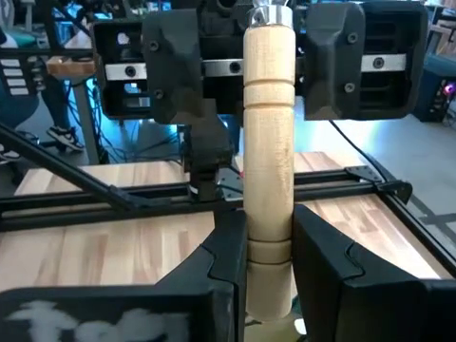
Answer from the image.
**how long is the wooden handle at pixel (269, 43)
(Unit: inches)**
3.6

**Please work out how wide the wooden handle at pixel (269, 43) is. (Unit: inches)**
0.6

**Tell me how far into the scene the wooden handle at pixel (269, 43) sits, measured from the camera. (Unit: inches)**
3.6

